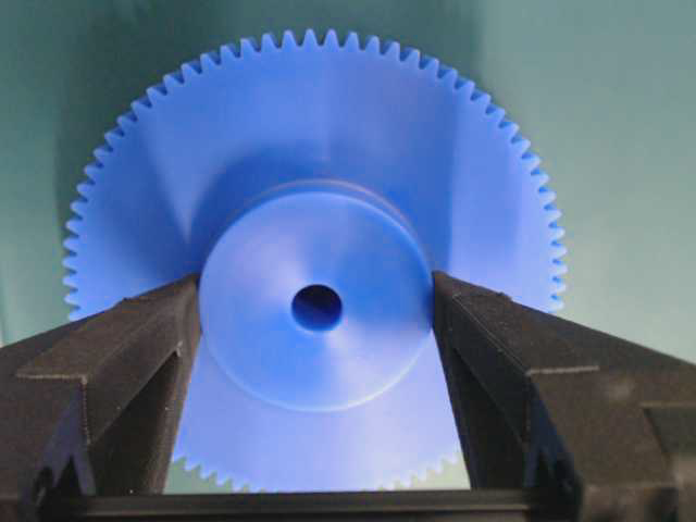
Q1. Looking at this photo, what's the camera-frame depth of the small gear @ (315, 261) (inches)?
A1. 6.1 inches.

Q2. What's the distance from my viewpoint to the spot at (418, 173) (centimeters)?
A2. 16.4 centimeters.

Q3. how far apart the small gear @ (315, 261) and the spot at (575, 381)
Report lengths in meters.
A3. 0.073 meters.

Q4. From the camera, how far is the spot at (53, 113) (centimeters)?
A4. 17.6 centimeters.

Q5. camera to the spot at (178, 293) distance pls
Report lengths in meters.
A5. 0.149 meters.

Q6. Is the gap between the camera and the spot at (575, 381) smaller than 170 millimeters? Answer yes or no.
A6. Yes.

